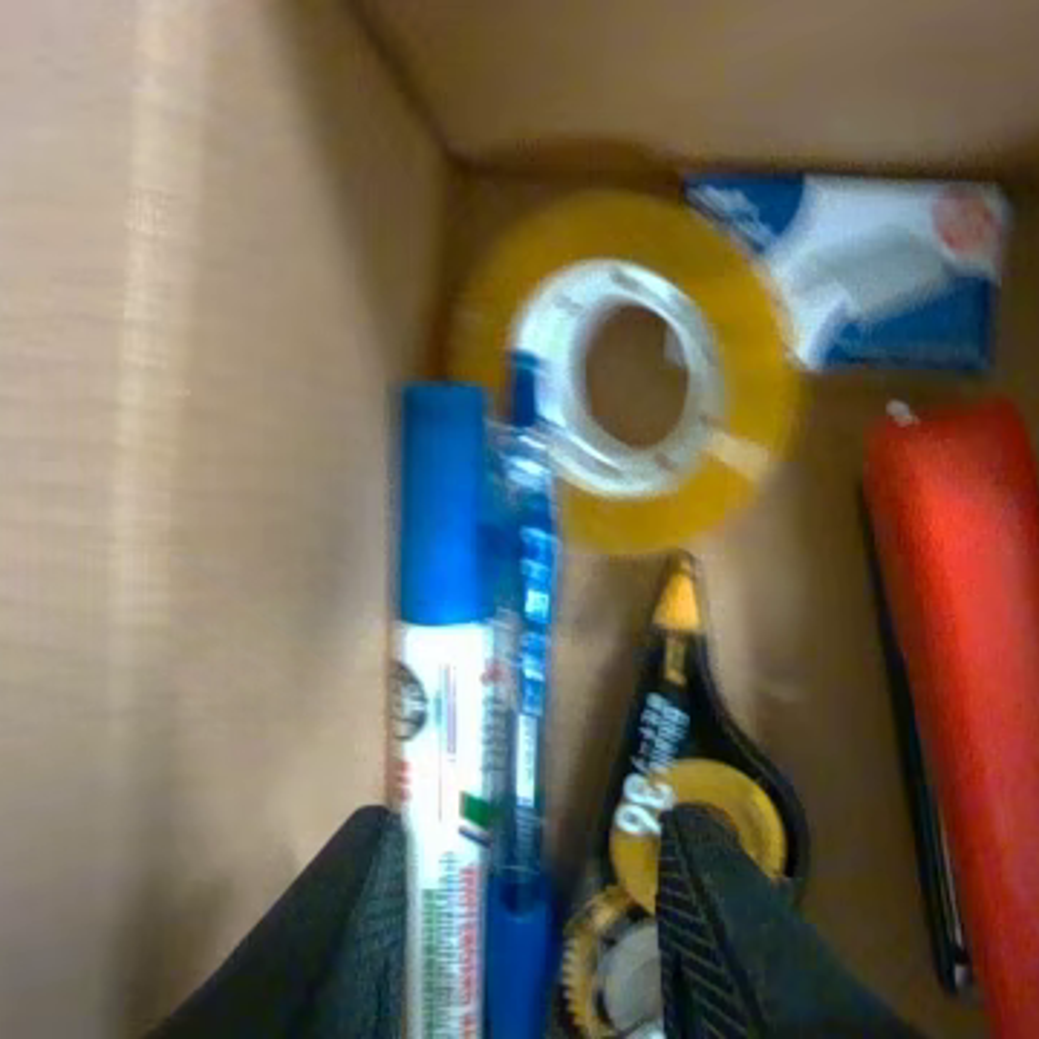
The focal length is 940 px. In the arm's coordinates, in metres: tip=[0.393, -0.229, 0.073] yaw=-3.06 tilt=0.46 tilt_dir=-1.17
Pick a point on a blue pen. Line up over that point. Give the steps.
Blue pen: at (523, 948)
Where the gripper would land: (602, 693)
Error right in the picture: about -0.012 m
Error up in the picture: about -0.042 m
Picture right, in the arm's axes = (cos(yaw), sin(yaw)) = (cos(-3.06), sin(-3.06)) = (-0.997, -0.082)
Picture up, in the arm's axes = (-sin(yaw), cos(yaw)) = (0.082, -0.997)
Move = error right * picture right + error up * picture up = -0.012 * (-0.997, -0.082) + (-0.042) * (0.082, -0.997) = (0.009, 0.043) m
New position = tip + move = (0.393, -0.229) + (0.009, 0.043) = (0.402, -0.186) m
Length of the move = sqrt(0.009^2 + 0.043^2) = 0.044 m
Lined up before the move (within 0.02 m)? 0.044 >= 0.02, so no
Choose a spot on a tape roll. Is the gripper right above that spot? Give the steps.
Tape roll: at (613, 249)
Where the gripper would land: (602, 693)
Error right in the picture: about 0.002 m
Error up in the picture: about 0.075 m
Picture right, in the arm's axes = (cos(yaw), sin(yaw)) = (cos(-3.06), sin(-3.06)) = (-0.997, -0.082)
Picture up, in the arm's axes = (-sin(yaw), cos(yaw)) = (0.082, -0.997)
Move = error right * picture right + error up * picture up = 0.002 * (-0.997, -0.082) + 0.075 * (0.082, -0.997) = (0.004, -0.075) m
New position = tip + move = (0.393, -0.229) + (0.004, -0.075) = (0.397, -0.304) m
Length of the move = sqrt(0.004^2 + (-0.075)^2) = 0.075 m
Lined up (within 0.02 m)? 0.075 >= 0.02, so no
